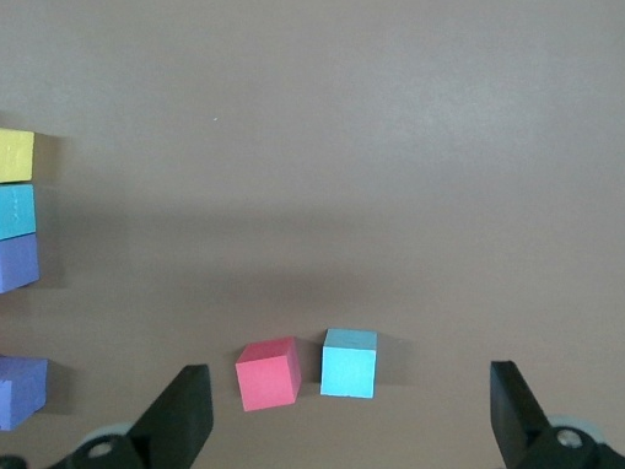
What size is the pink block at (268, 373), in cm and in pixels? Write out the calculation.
Actual size ≈ 7.6 cm
Edges: (263, 341), (274, 405)
Size in the image = sqrt((274 - 263)^2 + (405 - 341)^2) = 65 px
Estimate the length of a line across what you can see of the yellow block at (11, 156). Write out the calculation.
Actual size ≈ 5.8 cm
Edges: (11, 129), (11, 181)
Size in the image = 181 - 129 = 52 px
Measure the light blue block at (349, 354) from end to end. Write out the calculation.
Actual size ≈ 7.4 cm
Edges: (347, 395), (351, 330)
Size in the image = sqrt((351 - 347)^2 + (395 - 330)^2) = 65 px
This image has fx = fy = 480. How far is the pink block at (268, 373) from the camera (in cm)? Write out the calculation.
Depth = focal length * actual size / size in the image = 480 * 7.6 / 65 = 56.1 cm
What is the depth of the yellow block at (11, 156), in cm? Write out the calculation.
Depth = focal length * actual size / size in the image = 480 * 5.8 / 52 = 53.5 cm
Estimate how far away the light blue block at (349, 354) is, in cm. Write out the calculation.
Depth = focal length * actual size / size in the image = 480 * 7.4 / 65 = 54.6 cm
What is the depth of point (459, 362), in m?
0.61
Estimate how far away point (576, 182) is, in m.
0.59
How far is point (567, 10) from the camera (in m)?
0.57
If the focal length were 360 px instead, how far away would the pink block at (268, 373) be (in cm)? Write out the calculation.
Depth = focal length * actual size / size in the image = 360 * 7.6 / 65 = 42.1 cm
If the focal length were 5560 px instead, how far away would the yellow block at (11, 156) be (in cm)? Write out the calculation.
Depth = focal length * actual size / size in the image = 5560 * 5.8 / 52 = 620.2 cm
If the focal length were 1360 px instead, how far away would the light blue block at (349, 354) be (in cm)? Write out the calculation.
Depth = focal length * actual size / size in the image = 1360 * 7.4 / 65 = 154.8 cm
